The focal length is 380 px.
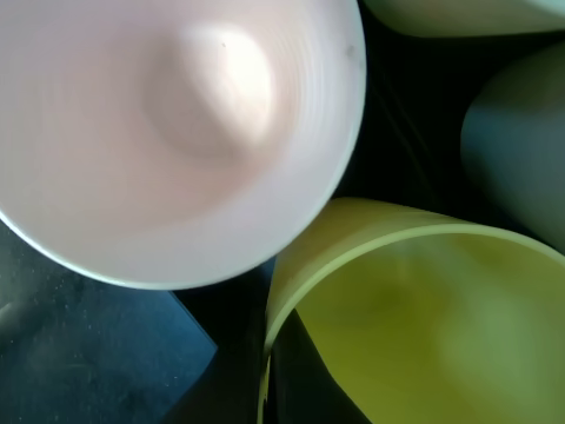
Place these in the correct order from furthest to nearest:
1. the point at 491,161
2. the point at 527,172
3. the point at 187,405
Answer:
the point at 491,161, the point at 527,172, the point at 187,405

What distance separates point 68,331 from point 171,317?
0.049 m

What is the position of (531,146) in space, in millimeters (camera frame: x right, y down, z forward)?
(70, -18, 114)

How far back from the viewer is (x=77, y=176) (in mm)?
77

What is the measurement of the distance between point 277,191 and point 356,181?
0.301 feet

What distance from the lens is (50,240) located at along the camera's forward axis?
0.067 metres

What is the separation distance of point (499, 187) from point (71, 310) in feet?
0.592

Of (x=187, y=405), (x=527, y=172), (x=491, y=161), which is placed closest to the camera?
(x=187, y=405)

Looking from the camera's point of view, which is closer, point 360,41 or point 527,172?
point 360,41

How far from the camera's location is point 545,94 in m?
0.113

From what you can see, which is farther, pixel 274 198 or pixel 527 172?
pixel 527 172

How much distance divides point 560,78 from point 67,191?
12.8 cm

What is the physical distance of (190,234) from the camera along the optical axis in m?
0.079

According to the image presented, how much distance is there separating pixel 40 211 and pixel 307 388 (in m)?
0.059

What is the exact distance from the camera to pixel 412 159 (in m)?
0.164

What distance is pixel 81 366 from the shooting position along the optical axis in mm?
173

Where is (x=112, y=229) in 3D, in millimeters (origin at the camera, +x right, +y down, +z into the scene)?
(-35, 3, 75)

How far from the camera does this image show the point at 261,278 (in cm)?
17.0

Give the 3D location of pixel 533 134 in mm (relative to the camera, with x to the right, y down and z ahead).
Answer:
(70, -22, 113)

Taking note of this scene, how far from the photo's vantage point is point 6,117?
2.62 inches

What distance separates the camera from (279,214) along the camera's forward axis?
0.248 feet

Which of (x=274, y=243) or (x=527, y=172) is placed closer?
(x=274, y=243)

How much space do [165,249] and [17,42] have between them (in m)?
0.048
